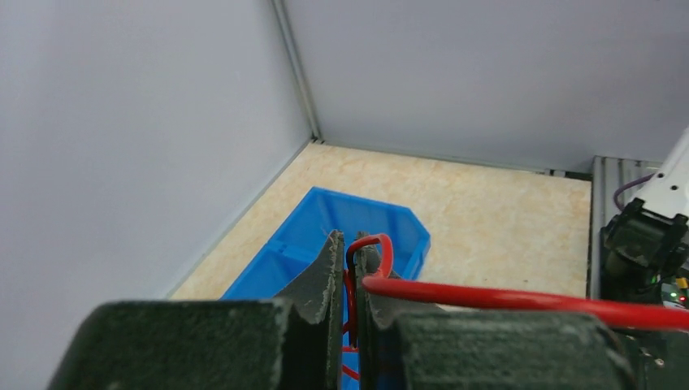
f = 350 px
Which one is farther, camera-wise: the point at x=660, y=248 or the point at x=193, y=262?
the point at x=193, y=262
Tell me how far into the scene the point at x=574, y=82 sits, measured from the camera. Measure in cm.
66.8 centimeters
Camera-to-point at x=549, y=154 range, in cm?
78.9 centimeters
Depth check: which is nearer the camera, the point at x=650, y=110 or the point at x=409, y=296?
the point at x=409, y=296
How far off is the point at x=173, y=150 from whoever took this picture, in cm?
69.2 centimeters
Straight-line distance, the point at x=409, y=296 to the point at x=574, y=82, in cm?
76.2 centimeters
